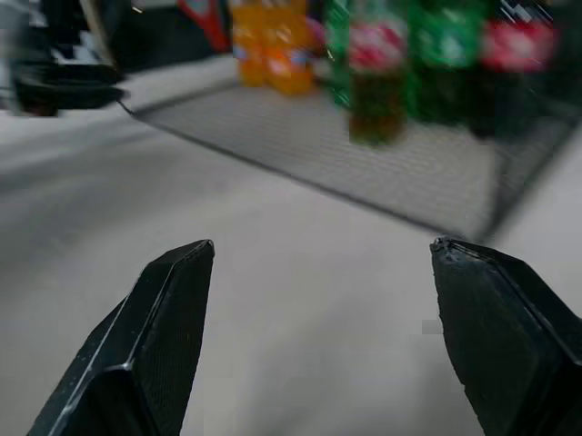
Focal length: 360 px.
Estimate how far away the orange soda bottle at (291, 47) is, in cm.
50.9
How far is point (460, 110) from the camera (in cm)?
35.2
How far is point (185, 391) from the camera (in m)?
0.074
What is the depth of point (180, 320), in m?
0.073
